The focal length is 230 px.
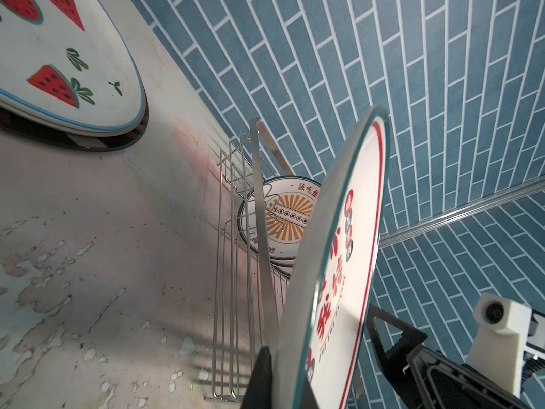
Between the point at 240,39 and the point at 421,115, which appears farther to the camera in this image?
the point at 421,115

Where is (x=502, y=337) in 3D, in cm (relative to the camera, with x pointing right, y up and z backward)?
(19.6, -10.5, -18.2)

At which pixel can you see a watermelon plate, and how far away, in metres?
(47, 64), 0.203 metres

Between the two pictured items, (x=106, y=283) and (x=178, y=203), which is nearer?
(x=106, y=283)

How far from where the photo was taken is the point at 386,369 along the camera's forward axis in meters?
0.223

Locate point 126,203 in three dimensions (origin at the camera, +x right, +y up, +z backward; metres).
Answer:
(-0.154, 0.000, -0.247)

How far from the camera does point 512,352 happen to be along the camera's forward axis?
17.1 cm

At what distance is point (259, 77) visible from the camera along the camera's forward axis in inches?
20.89

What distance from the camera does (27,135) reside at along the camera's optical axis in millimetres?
168

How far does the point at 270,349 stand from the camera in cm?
7.9

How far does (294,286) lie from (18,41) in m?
0.272

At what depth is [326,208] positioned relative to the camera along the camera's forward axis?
77 mm

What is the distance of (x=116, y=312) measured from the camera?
0.193 metres

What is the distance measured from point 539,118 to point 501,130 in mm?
89

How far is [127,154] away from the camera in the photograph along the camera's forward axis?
277mm

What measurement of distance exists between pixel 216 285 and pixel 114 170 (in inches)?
7.05

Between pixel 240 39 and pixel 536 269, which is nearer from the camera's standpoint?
pixel 240 39

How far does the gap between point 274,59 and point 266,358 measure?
54.9 cm
